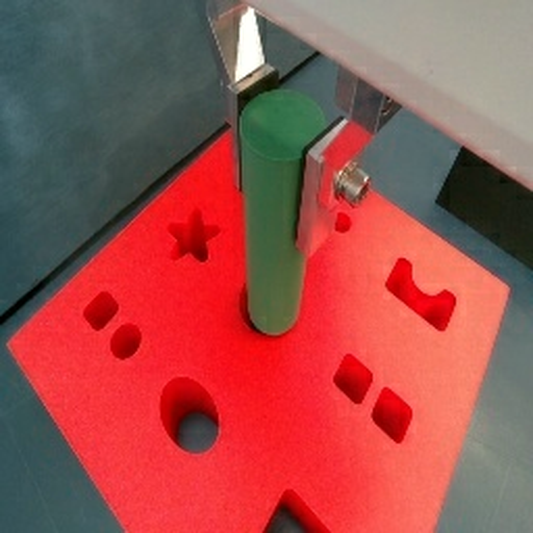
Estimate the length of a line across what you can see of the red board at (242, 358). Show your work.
Real span: about 24.5 cm
Opposite edges: (65, 289), (461, 443)
Span in pixels = sqrt((461 - 65)^2 + (443 - 289)^2) = 425 px
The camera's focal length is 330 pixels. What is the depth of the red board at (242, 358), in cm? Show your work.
Depth = focal length * real span / span in pixels = 330 * 24.5 / 425 = 19.0 cm
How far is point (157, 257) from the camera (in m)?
0.22
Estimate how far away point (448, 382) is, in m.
0.19
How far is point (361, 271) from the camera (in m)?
0.22
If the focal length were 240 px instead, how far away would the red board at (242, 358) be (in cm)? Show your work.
Depth = focal length * real span / span in pixels = 240 * 24.5 / 425 = 13.8 cm
